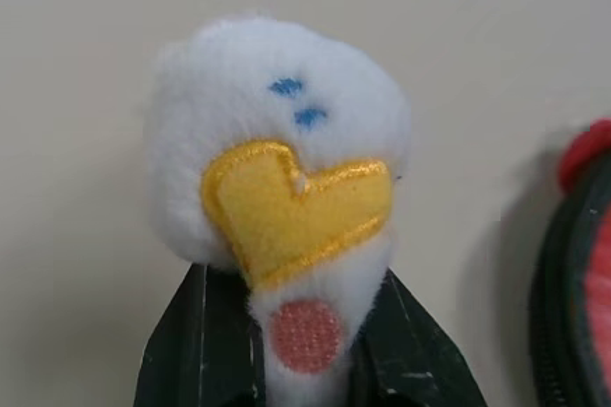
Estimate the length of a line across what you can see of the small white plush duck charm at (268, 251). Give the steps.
True span: about 3.0 cm
Opposite edges: (159, 233), (386, 271)
Span in the image = sqrt((386 - 159)^2 + (271 - 233)^2) = 230 px
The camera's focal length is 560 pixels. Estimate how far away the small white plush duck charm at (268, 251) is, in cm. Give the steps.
Distance = focal length * true span / span in the image = 560 * 3.0 / 230 = 7.3 cm
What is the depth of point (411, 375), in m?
0.062
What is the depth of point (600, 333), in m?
0.138
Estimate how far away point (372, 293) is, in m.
0.069
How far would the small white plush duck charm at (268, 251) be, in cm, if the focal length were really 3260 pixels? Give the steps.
Distance = focal length * true span / span in the image = 3260 * 3.0 / 230 = 42.5 cm
